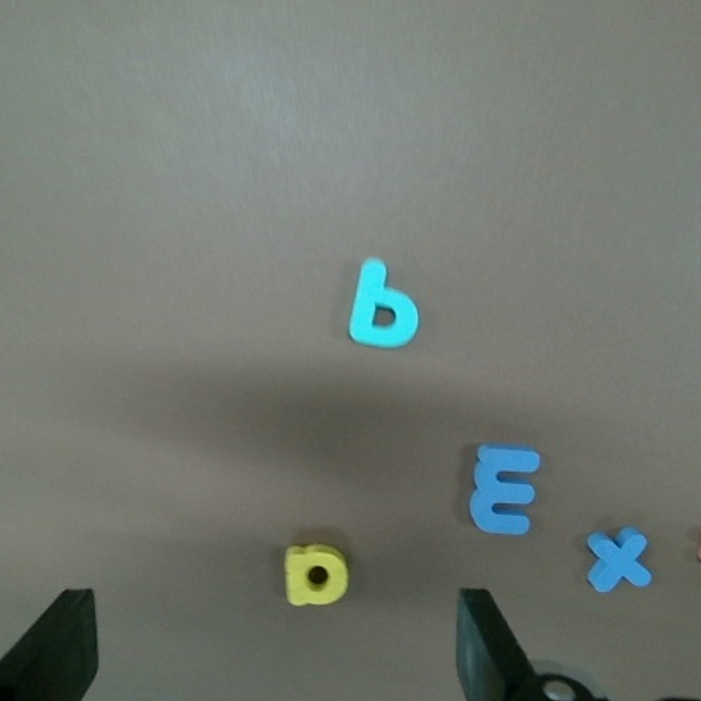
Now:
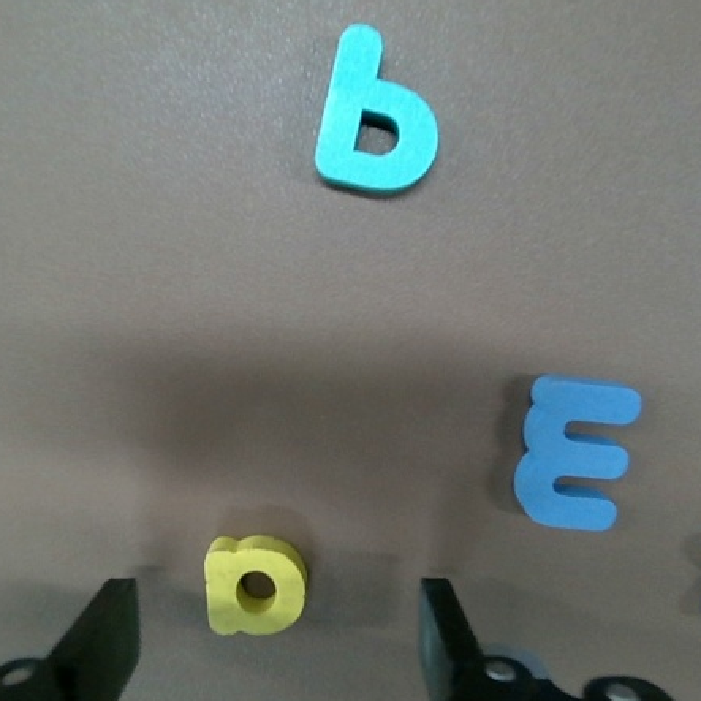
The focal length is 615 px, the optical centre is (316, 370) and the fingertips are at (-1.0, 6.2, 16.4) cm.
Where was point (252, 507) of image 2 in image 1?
[312, 527]
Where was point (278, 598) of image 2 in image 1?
[331, 582]
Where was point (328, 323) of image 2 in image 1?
[357, 413]
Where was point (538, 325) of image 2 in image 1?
[479, 414]
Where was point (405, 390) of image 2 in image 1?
[403, 453]
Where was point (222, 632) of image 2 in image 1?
[296, 604]
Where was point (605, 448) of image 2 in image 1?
[521, 486]
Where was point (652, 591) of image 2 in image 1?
[556, 570]
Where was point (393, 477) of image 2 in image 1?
[397, 506]
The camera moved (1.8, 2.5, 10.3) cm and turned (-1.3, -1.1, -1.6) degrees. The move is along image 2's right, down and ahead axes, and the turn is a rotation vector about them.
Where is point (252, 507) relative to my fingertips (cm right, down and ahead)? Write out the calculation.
Same point in image 1: (312, 527)
Lens distortion: small
With the camera's turn undone = (312, 527) rotated by (1.3, 1.1, 1.6) degrees = (320, 512)
Disparity in x = 320 - 252 = 68 px
Pixels from centre = 320 - 316 = 4 px
Depth = (focal length * move right - pixels from centre * move ahead) / disparity = (615 * 1.8 - 4 * 10.3) / 68 = (1107 - 41.2) / 68 = 1065.8 / 68 = 15.7 cm
Right of the camera = (x - centre x) * depth / focal length = (252 - 316) * 15.7 / 615 = -1.6 cm
Down from the camera = (y - centre y) * depth / focal length = (507 - 370) * 15.7 / 615 = 3.5 cm
Offset = (right, down, depth) - fingertips = (-1.6, 3.5, 15.7) - (-1.0, 6.2, 16.4) = (-0.6, -2.7, -0.7) cm
Is that point where the fingertips would close? no
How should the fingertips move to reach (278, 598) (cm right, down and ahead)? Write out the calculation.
Same point in image 1: (331, 582)
Lens distortion: small
With the camera's turn undone = (331, 582) rotated by (1.3, 1.1, 1.6) degrees = (337, 567)
Disparity in x = 337 - 278 = 59 px
Pixels from centre = 337 - 316 = 21 px
Depth = (focal length * move right - pixels from centre * move ahead) / disparity = (615 * 1.8 - 21 * 10.3) / 59 = (1107 - 216.3) / 59 = 890.7 / 59 = 15.1 cm
Right of the camera = (x - centre x) * depth / focal length = (278 - 316) * 15.1 / 615 = -0.9 cm
Down from the camera = (y - centre y) * depth / focal length = (598 - 370) * 15.1 / 615 = 5.6 cm
Offset = (right, down, depth) - fingertips = (-0.9, 5.6, 15.1) - (-1.0, 6.2, 16.4) = (0.1, -0.6, -1.3) cm
Is that point where the fingertips would close? yes
